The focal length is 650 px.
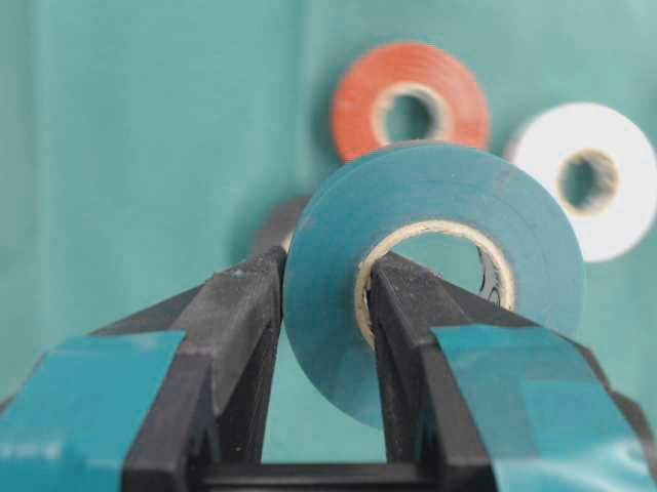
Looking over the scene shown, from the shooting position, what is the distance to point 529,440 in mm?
69

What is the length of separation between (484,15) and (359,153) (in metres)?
0.10

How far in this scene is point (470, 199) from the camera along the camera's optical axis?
130mm

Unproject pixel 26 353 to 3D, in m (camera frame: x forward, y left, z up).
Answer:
(0.322, 0.145, -0.056)

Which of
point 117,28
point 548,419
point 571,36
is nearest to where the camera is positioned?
point 548,419

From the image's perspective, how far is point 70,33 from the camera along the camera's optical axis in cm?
31.1

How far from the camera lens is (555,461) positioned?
0.07 m

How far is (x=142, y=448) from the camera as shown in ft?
0.22

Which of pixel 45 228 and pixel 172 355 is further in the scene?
pixel 45 228

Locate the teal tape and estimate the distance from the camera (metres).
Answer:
(331, 272), 0.135 metres

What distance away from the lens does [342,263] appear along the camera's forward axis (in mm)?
135

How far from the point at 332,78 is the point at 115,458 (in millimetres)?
285

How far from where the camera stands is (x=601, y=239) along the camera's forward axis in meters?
0.34

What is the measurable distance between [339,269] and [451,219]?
0.98 inches

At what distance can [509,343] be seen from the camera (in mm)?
87

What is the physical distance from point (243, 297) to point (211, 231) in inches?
8.76

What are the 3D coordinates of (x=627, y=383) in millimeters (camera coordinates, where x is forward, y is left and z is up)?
(365, -173, -81)

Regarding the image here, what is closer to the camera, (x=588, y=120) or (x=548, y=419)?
(x=548, y=419)
